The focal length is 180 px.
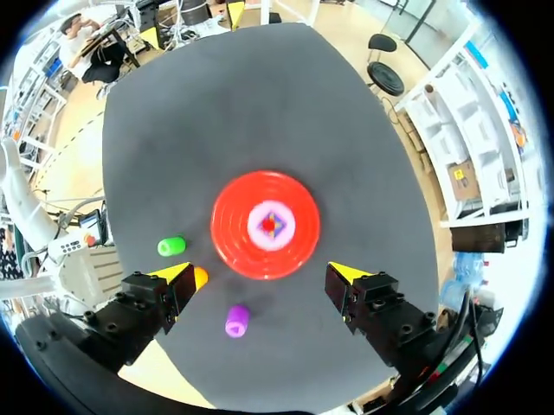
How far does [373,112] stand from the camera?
12.97 inches

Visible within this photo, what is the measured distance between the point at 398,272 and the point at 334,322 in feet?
0.546

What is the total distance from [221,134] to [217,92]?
0.109 m

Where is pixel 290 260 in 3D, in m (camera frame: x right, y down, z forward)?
(0.036, 0.089, 0.267)

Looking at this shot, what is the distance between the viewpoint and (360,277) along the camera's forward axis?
0.076m

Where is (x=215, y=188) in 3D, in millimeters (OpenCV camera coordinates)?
(-85, -24, 301)

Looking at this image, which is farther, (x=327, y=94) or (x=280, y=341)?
(x=327, y=94)

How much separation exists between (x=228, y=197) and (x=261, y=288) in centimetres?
15.9

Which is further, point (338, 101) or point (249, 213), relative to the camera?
point (338, 101)

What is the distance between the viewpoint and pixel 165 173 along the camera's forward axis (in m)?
0.303

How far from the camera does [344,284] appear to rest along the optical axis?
79mm

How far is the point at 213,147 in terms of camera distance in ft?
1.021

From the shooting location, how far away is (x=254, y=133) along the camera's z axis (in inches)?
12.43

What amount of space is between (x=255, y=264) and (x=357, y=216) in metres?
0.195

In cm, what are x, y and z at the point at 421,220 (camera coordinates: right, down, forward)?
(34.7, 4.2, 29.8)

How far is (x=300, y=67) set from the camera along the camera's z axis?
0.344 m

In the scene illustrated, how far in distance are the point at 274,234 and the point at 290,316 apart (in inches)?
6.10

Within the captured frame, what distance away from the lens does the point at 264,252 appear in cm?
26.7

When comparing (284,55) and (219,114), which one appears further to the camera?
(284,55)

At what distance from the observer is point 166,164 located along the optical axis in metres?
0.306

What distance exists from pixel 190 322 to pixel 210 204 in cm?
23.0
